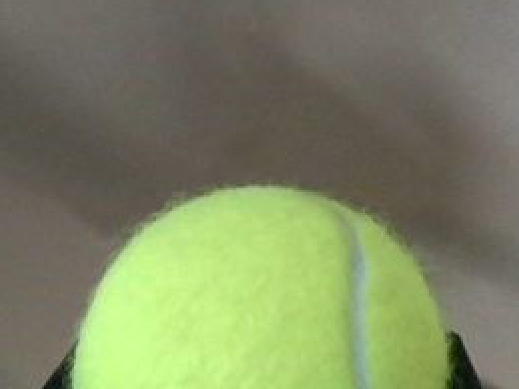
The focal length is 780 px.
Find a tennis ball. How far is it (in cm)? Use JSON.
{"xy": [261, 365], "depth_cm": 10.6}
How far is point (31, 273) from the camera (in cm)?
21.1
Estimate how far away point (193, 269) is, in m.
0.113
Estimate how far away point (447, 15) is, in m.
0.173
